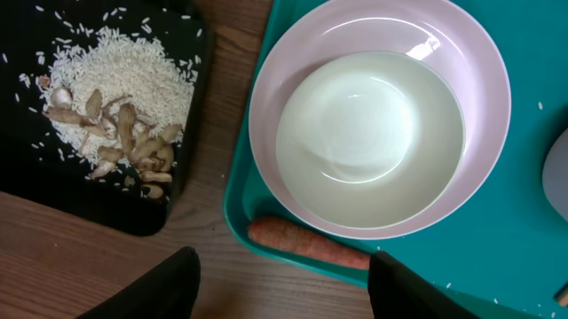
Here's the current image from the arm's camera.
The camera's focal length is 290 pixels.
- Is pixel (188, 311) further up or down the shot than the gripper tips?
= down
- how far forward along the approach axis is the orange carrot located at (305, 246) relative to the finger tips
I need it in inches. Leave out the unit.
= 4.6
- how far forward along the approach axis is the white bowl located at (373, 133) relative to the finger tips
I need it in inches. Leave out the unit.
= 5.6
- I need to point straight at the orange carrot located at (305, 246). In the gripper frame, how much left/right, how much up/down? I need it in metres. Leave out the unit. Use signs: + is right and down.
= [+0.018, +0.100]
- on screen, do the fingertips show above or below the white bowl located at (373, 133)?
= below
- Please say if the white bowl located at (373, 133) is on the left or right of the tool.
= right
